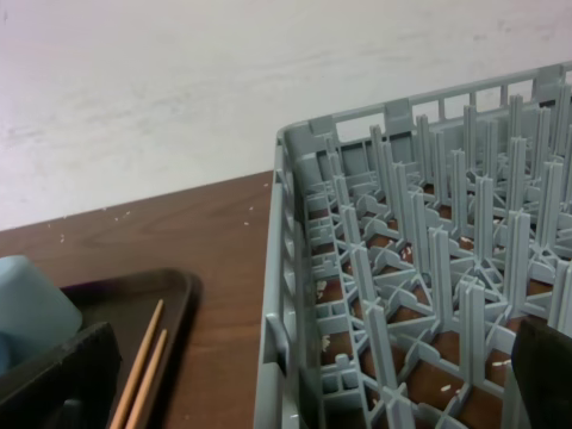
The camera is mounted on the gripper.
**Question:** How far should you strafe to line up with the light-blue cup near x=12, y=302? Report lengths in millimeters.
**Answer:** 261 mm to the left

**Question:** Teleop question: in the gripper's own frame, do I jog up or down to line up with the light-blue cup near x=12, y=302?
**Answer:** down

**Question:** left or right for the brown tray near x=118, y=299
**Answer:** left

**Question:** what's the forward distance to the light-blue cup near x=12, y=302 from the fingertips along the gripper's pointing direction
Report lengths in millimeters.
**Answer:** 191 mm

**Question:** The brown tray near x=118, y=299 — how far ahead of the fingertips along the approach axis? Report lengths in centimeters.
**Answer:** 25.7 cm

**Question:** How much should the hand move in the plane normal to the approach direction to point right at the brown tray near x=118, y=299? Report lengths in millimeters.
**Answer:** 211 mm to the left, 180 mm down

